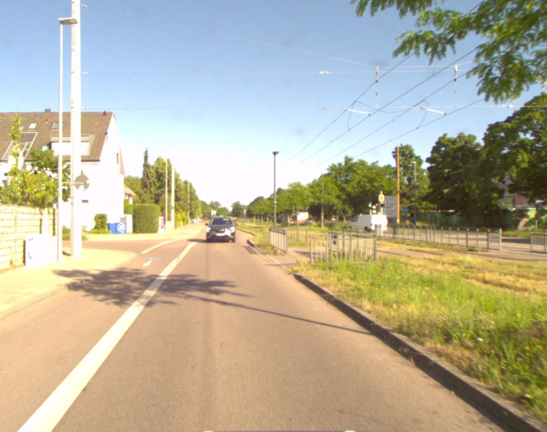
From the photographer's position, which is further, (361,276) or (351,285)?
(361,276)

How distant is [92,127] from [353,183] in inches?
1335

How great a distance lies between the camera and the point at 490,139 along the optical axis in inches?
1740

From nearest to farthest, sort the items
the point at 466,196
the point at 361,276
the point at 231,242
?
the point at 361,276 < the point at 231,242 < the point at 466,196

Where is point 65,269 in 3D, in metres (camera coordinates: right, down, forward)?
(-6.73, 1.72, 12.55)

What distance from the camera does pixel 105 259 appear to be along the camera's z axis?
16061 millimetres

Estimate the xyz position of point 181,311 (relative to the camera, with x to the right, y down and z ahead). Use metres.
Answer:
(-1.73, 1.73, 7.42)

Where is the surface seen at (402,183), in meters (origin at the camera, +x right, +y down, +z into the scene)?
(17.24, -4.49, 62.49)

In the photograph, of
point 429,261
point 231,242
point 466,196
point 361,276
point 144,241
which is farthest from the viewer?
point 466,196

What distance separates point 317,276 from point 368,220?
35013 millimetres

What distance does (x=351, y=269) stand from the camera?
37.1 feet

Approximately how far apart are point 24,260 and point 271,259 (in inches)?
330

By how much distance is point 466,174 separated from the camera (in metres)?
44.8

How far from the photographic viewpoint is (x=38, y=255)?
38.9ft

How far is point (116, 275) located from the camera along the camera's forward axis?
38.6 ft

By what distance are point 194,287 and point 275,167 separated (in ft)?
38.6

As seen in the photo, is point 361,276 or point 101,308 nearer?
point 101,308

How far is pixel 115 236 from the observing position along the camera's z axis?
3191 cm

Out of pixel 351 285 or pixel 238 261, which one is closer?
pixel 351 285

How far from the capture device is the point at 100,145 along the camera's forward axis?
3939 centimetres

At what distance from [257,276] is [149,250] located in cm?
1078

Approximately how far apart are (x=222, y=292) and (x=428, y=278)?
4556mm

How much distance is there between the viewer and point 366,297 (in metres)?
7.27
